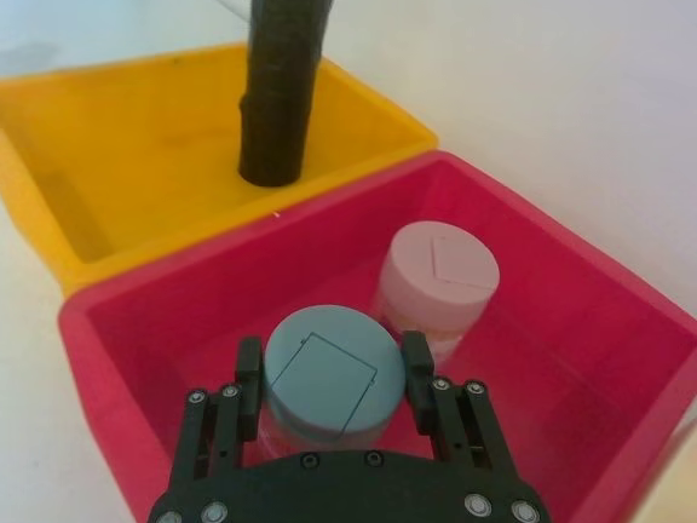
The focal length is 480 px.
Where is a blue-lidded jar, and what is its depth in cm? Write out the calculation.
Location: (328, 377)
Edges: (265, 375), (404, 375)
Size in the image = 404 − 265 = 139 px
Physical size ≈ 4.7 cm
Distance = focal length × physical size ÷ size in the image = 480 × 4.7 ÷ 139 = 16.2 cm
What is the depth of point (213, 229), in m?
0.225
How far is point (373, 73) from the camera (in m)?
0.464
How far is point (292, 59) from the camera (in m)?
0.288
